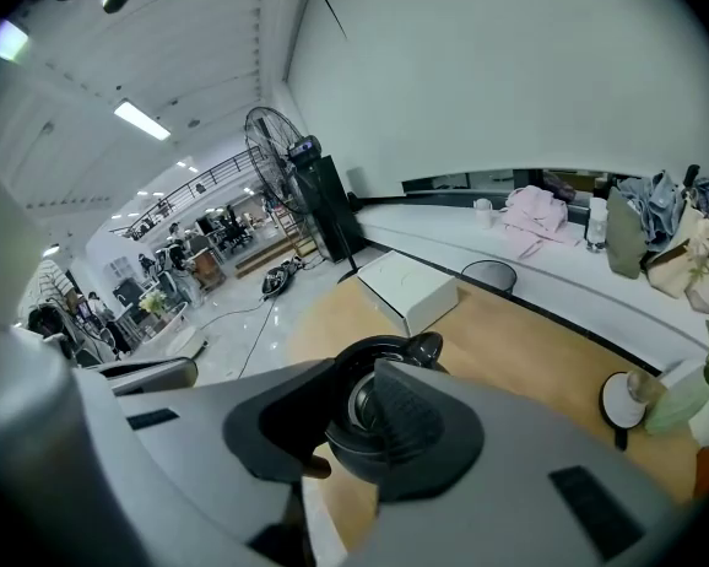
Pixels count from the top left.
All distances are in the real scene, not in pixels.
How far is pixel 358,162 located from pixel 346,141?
0.25 m.

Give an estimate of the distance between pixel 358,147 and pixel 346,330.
1.66 m.

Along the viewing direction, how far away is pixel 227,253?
4.48 m.

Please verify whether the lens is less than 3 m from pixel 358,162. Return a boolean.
True

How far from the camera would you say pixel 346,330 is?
0.47 m.

